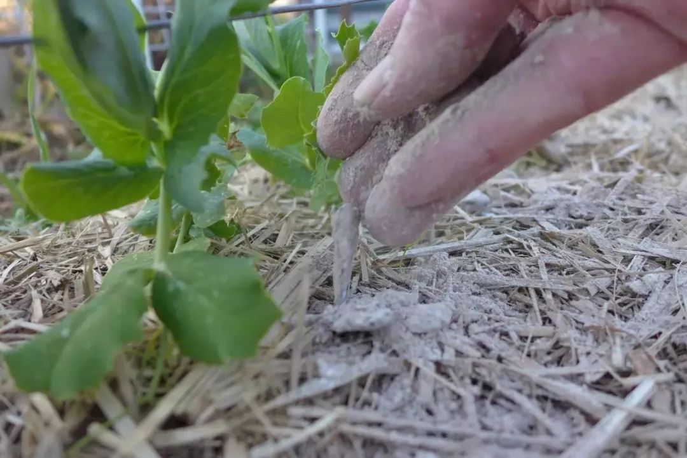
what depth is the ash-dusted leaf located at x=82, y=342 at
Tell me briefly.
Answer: The distance from the camera to the ash-dusted leaf located at x=82, y=342 is 20.6cm.
